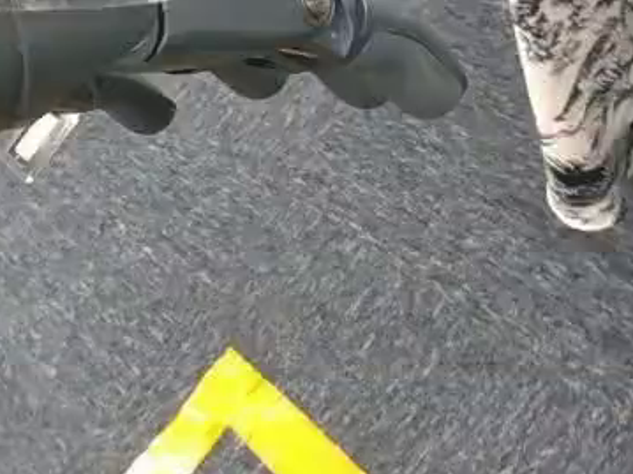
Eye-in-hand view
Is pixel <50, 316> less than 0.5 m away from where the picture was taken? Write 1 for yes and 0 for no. 0
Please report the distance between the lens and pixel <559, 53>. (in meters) 0.360 m.
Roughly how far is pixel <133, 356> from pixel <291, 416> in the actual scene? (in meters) 0.160 m.
